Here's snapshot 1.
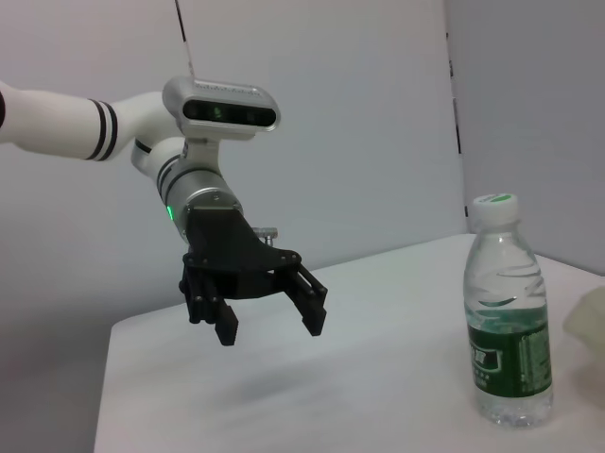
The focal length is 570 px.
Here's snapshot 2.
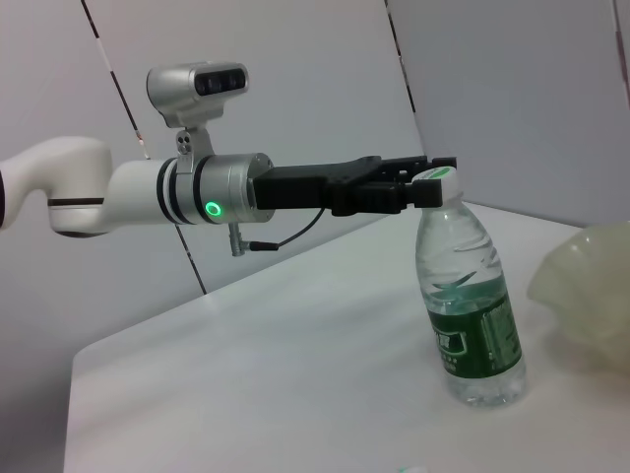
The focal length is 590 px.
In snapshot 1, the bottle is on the right.
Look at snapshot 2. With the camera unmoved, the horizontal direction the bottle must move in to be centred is left.
